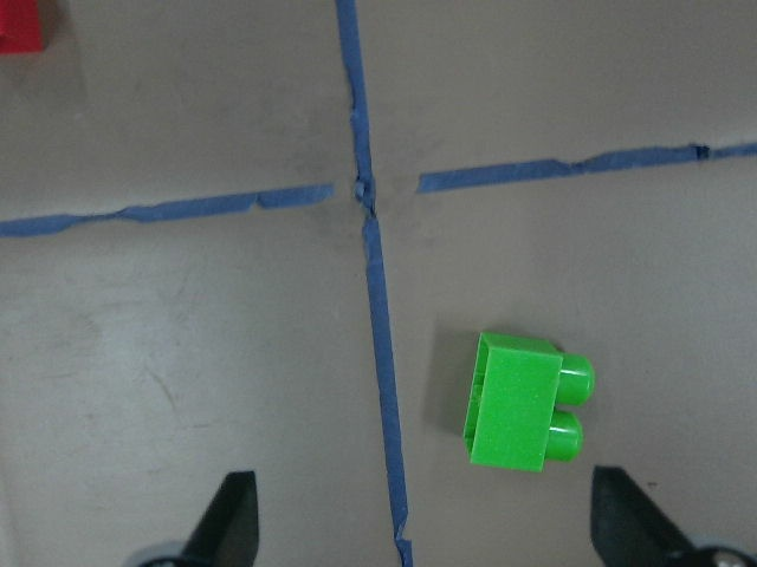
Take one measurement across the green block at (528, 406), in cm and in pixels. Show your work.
Actual size ≈ 6.7 cm
Edge pixels: (518, 468), (540, 340)
Size in the image = √((540 - 518)² + (468 - 340)²) = 130 px
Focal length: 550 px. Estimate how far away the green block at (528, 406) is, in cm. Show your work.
Distance = focal length · actual size / size in the image = 550 · 6.7 / 130 = 28.3 cm
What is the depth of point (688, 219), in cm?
29.3
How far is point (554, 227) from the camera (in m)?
0.296
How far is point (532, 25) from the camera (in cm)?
28.1
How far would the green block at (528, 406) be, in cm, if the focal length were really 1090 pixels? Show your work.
Distance = focal length · actual size / size in the image = 1090 · 6.7 / 130 = 56.2 cm
